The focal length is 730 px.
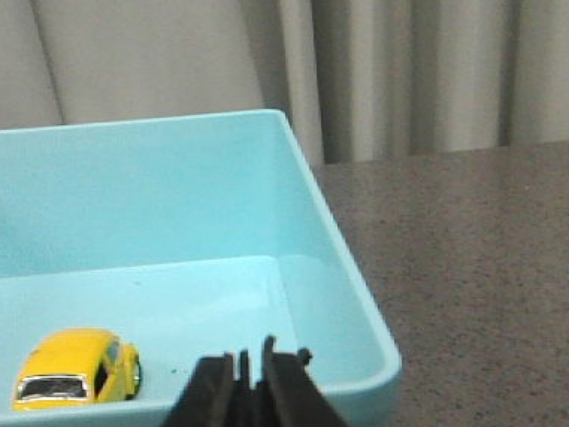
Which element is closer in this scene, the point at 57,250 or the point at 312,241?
the point at 312,241

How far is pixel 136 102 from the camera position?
0.655m

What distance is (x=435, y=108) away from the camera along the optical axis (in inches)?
28.15

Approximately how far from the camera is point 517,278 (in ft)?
1.496

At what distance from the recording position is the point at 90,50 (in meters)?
0.637

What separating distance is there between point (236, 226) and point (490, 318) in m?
0.172

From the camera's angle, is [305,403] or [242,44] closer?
[305,403]

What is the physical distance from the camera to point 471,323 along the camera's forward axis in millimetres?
409

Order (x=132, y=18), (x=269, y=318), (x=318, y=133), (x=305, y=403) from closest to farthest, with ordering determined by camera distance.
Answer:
(x=305, y=403)
(x=269, y=318)
(x=132, y=18)
(x=318, y=133)

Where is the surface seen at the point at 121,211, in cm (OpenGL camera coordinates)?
(-10.6, 0.1, -47.6)

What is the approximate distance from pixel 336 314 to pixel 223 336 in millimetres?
147

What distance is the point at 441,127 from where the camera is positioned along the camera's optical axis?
71.5cm

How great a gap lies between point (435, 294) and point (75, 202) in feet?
0.765

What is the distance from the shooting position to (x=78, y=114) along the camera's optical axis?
2.158 feet

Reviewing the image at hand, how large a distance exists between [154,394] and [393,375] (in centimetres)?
19.5

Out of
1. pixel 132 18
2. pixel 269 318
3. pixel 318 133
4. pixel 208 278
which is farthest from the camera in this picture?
pixel 318 133

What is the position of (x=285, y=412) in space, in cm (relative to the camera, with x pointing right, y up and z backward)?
(0.0, -2.6, -9.5)

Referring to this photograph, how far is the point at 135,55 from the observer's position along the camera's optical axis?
0.639m

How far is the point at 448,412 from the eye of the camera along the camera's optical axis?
33.5 centimetres

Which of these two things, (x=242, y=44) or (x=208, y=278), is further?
(x=242, y=44)

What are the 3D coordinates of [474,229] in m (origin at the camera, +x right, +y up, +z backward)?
(0.134, -0.011, -0.531)

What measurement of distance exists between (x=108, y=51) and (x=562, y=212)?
15.40 inches

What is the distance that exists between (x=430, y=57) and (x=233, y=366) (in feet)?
2.059
